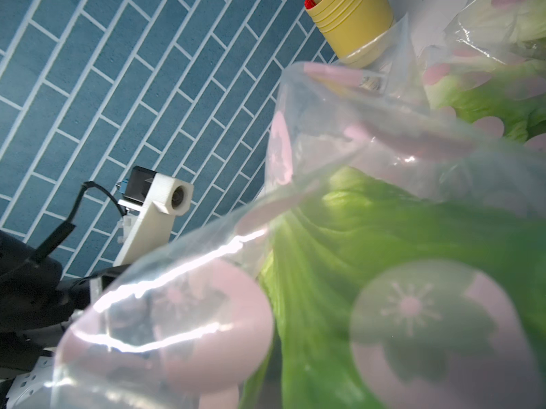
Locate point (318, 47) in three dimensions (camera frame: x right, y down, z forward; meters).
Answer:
(0.117, -0.368, 0.584)

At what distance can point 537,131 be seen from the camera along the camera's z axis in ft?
0.42

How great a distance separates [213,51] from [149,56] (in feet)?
0.41

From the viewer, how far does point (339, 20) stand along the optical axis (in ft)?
1.28

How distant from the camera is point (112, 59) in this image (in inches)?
18.14

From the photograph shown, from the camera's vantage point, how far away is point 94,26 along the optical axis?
1.434ft

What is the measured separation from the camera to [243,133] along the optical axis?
0.60m

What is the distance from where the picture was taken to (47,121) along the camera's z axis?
1.506ft

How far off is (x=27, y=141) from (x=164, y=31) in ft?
1.03

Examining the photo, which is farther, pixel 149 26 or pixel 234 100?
pixel 234 100

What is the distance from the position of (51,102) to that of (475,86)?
2.054 ft

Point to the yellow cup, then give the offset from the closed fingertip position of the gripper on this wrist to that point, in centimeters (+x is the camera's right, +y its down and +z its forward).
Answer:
[353, 24], offset (13.0, -33.9, 29.9)

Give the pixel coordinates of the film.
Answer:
(367, 148)

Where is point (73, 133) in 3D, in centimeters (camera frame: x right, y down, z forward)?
(-38.2, -12.6, 47.9)

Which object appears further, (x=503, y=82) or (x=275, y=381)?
(x=503, y=82)

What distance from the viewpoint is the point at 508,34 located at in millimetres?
172

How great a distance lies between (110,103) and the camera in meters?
0.48

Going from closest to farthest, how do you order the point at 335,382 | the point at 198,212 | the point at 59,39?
the point at 335,382
the point at 59,39
the point at 198,212

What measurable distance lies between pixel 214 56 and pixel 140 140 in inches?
9.18
